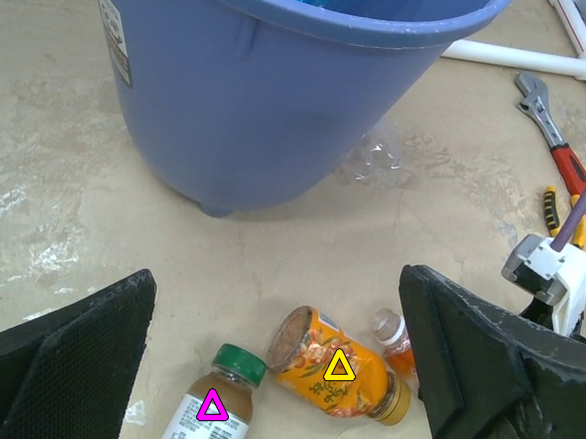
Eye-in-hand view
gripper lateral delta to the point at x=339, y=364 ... Right by 32 mm
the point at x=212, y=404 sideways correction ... Left by 58 mm
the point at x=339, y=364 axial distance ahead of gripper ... 44 mm
